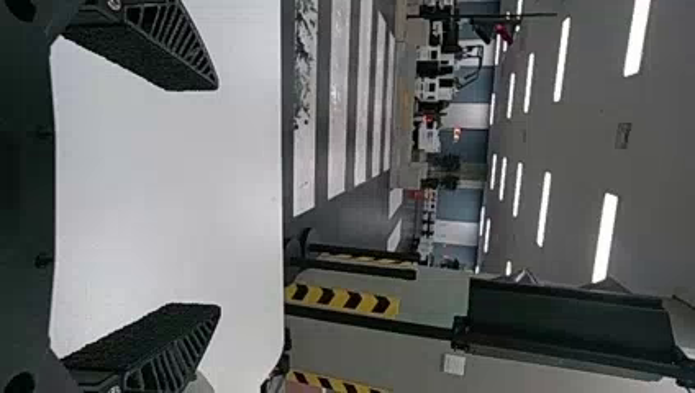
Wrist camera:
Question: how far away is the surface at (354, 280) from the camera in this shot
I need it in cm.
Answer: ~259.7 centimeters

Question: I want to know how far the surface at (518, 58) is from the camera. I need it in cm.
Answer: ~896.1 centimeters

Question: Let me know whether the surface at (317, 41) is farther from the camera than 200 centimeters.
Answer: yes

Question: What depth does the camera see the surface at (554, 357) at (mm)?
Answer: ~1413 millimeters

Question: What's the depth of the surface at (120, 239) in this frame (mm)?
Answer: ~329 millimeters

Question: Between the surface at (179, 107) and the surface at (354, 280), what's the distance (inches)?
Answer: ~91.8 inches

